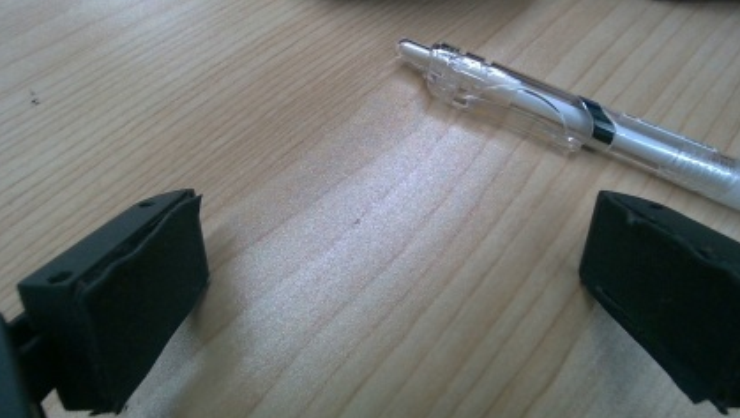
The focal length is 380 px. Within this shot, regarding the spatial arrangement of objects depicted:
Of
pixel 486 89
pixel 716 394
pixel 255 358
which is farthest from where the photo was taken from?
pixel 486 89

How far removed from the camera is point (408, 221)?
10.1 centimetres

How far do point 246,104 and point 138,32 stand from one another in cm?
4.9

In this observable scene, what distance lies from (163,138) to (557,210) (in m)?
0.112

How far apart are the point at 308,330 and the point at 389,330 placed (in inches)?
0.75

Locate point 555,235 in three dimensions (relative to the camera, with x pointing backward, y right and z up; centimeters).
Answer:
(-10.0, 4.9, -0.7)

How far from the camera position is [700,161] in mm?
101

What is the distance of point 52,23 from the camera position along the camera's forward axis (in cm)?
12.6

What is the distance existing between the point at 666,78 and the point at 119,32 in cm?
17.9

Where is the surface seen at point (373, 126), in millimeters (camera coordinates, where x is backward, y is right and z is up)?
(-113, 1, 24)

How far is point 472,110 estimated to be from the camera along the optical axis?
0.115 meters

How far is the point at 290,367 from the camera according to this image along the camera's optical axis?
86mm

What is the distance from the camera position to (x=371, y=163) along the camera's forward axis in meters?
0.108

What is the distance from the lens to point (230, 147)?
0.357 feet

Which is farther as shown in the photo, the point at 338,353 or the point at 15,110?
the point at 15,110

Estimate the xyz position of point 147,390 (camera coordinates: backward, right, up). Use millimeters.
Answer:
(-83, -49, -40)

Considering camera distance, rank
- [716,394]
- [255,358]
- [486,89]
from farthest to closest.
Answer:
1. [486,89]
2. [255,358]
3. [716,394]

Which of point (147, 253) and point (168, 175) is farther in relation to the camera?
point (168, 175)

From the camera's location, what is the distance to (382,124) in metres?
0.113

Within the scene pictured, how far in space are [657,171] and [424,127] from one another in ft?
0.214

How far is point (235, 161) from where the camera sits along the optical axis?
0.107 m

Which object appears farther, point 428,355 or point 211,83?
point 211,83

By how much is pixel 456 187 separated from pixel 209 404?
0.080 metres
